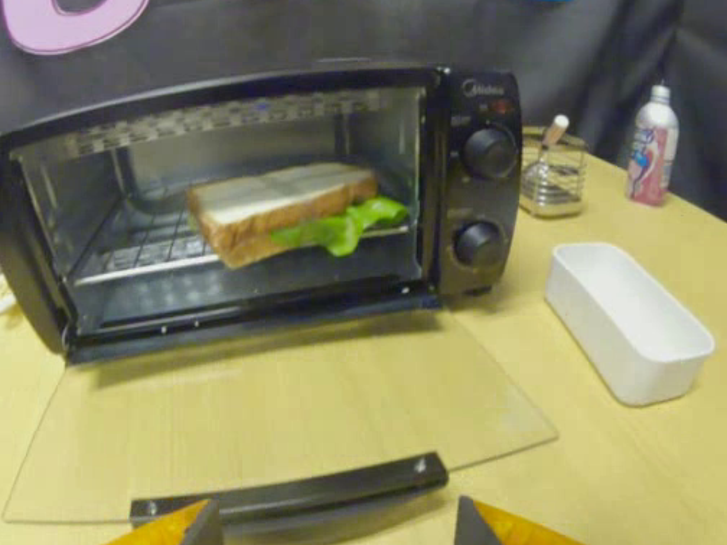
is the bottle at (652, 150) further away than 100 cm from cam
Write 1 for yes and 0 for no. 0
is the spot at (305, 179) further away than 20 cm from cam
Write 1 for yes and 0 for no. 1
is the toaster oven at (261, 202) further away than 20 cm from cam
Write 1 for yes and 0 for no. 1
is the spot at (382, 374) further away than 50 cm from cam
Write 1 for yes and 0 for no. 0
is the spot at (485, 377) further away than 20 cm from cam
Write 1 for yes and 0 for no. 1
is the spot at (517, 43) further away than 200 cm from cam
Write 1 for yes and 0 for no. 0
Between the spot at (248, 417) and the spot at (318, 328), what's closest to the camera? the spot at (248, 417)
